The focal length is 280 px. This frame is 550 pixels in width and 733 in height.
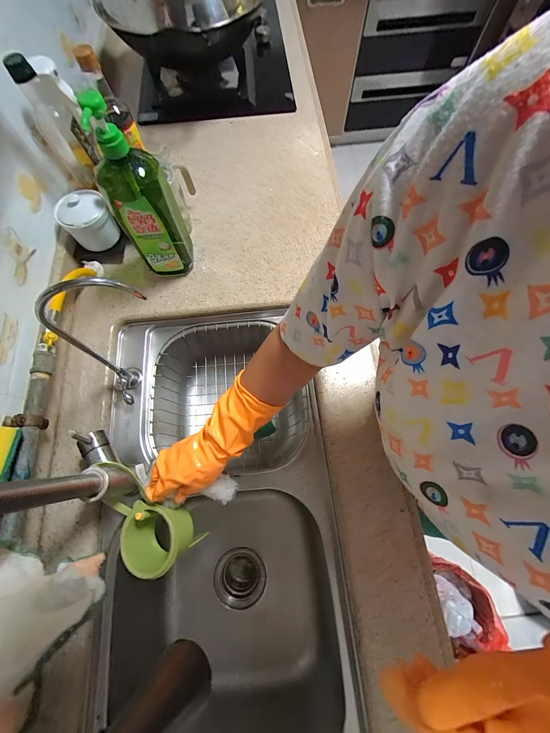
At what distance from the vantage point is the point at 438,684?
224 millimetres

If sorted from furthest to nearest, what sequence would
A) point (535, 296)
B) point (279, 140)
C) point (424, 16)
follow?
point (424, 16), point (279, 140), point (535, 296)

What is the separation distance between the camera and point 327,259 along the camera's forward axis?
0.25m

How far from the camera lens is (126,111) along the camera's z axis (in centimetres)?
49.7

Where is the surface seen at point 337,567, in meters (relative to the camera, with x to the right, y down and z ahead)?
(0.095, 0.303, 0.420)

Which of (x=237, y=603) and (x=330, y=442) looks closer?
(x=330, y=442)

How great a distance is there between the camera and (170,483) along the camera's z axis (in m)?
0.40

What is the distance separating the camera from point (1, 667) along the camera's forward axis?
0.407ft

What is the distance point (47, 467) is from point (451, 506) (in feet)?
1.85

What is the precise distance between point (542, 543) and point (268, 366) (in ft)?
0.91

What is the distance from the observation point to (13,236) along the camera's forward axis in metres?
0.45

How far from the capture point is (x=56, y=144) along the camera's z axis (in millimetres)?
495

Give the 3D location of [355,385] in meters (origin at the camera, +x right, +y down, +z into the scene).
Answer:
(0.145, 0.035, 0.501)

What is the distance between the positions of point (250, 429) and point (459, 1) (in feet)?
7.17

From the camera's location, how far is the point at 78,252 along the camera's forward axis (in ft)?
1.84

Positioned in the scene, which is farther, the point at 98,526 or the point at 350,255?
the point at 98,526

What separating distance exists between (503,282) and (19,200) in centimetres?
67.5

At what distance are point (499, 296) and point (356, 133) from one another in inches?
88.18

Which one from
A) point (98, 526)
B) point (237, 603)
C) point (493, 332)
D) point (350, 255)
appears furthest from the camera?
point (237, 603)

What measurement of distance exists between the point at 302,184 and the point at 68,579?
778 millimetres

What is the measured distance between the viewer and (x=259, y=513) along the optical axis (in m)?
0.62

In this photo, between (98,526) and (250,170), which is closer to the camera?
(98,526)

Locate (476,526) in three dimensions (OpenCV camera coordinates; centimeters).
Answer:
(13.7, 10.8, 18.8)
